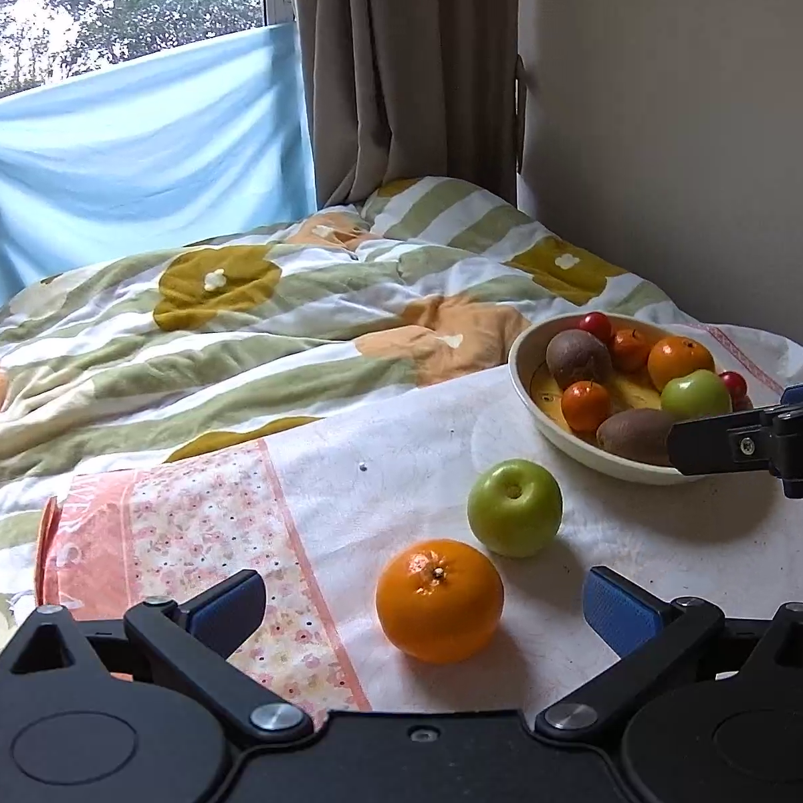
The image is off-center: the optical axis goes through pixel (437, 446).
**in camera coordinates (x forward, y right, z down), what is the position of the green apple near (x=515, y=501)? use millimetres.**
(256, 48, 21)

